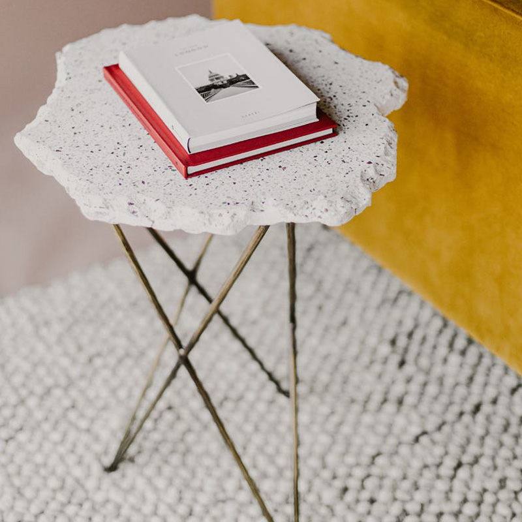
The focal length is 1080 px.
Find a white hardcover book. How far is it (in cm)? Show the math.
Location: (218, 87)
Opposite edges: (121, 67), (314, 106)
Size in pixels = √((314 − 121)² + (106 − 67)²) = 197 px
Physical size ≈ 24.5 cm
Depth = focal length × physical size ÷ size in pixels = 1080 × 24.5 ÷ 197 = 134.3 cm
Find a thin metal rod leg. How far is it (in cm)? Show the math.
Location: (169, 327)
Opposite edges: (109, 470), (260, 227)
Size in pixels = √((260 − 109)² + (470 − 227)²) = 286 px
Physical size ≈ 35.7 cm
Depth = focal length × physical size ÷ size in pixels = 1080 × 35.7 ÷ 286 = 134.8 cm
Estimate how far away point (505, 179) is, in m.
1.501
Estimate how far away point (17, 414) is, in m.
1.662
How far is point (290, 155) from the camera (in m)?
1.315
